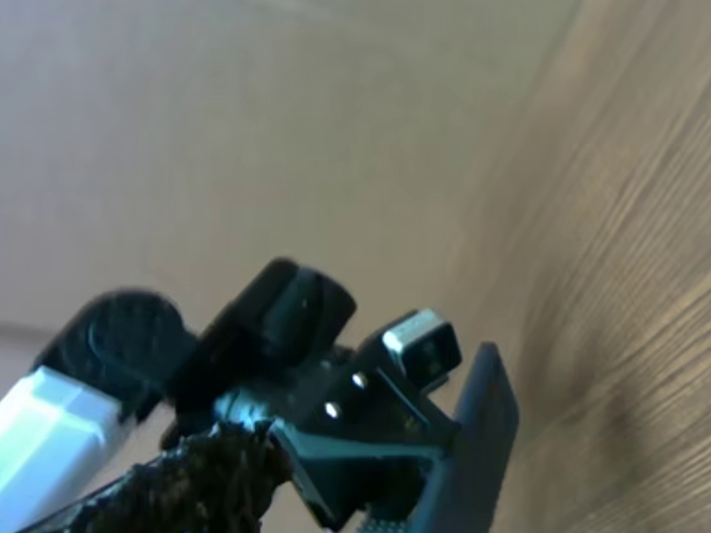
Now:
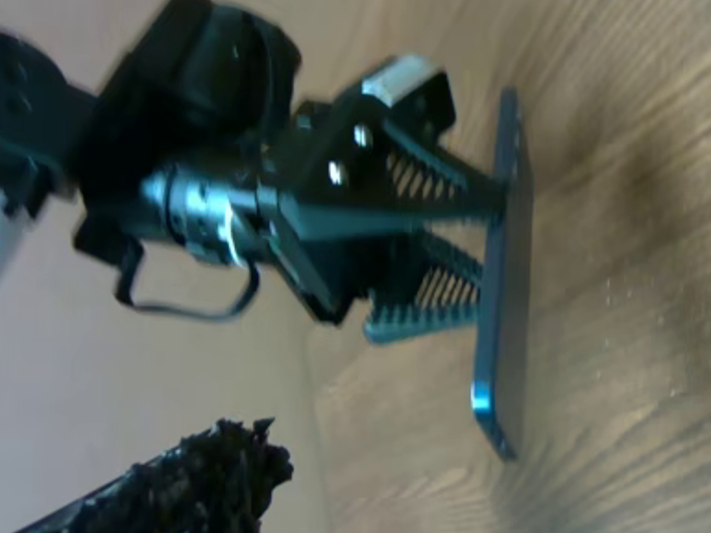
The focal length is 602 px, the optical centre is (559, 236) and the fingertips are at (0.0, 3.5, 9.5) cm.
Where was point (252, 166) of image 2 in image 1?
[282, 397]
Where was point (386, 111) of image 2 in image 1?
[392, 357]
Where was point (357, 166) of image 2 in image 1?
[352, 404]
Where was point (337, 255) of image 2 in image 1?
[335, 472]
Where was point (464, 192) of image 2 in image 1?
[428, 429]
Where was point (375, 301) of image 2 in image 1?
[369, 514]
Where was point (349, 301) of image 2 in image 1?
[351, 512]
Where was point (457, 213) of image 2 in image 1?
[420, 446]
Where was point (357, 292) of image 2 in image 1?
[358, 504]
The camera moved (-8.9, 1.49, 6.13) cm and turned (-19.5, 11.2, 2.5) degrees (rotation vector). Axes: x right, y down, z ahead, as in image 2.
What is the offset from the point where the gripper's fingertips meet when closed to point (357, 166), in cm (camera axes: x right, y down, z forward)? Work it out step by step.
Same point in image 1: (352, 404)
Lens distortion: small
Corrected for the turn = (352, 404) rotated by (19.5, -11.2, -2.5) degrees = (223, 212)
Shift in x = 223 - 357 = -134 px
Pixels from centre = 223 - 559 = -336 px
Depth = (focal length * move right - pixels from centre * move ahead) / shift = (602 * (-8.9) - (-336) * 6.13) / (-134) = (-5357.8 - (-2059.68)) / (-134) = -3298.12 / (-134) = 24.6 cm
Right of the camera = (x - centre x) * depth / focal length = (357 - 559) * 24.6 / 602 = -8.3 cm
Down from the camera = (y - centre y) * depth / focal length = (166 - 236) * 24.6 / 602 = -2.9 cm
From the fingertips = (right, down, depth) - fingertips = (-8.3, -2.9, 24.6) - (0.0, 3.5, 9.5) = (-8.3, -6.4, 15.1) cm
If I closed now, would that point be between the fingertips? no
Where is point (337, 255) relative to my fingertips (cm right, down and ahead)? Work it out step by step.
Same point in image 1: (335, 472)
Lens distortion: small
Corrected for the turn = (335, 472) rotated by (19.5, -11.2, -2.5) degrees = (218, 279)
Shift in x = 218 - 337 = -119 px
Pixels from centre = 218 - 559 = -341 px
Depth = (focal length * move right - pixels from centre * move ahead) / shift = (602 * (-8.9) - (-341) * 6.13) / (-119) = (-5357.8 - (-2090.33)) / (-119) = -3267.47 / (-119) = 27.5 cm
Right of the camera = (x - centre x) * depth / focal length = (337 - 559) * 27.5 / 602 = -10.1 cm
Down from the camera = (y - centre y) * depth / focal length = (255 - 236) * 27.5 / 602 = 0.9 cm
From the fingertips = (right, down, depth) - fingertips = (-10.1, 0.9, 27.5) - (0.0, 3.5, 9.5) = (-10.1, -2.6, 18.0) cm
If I closed now, would that point be between the fingertips? no
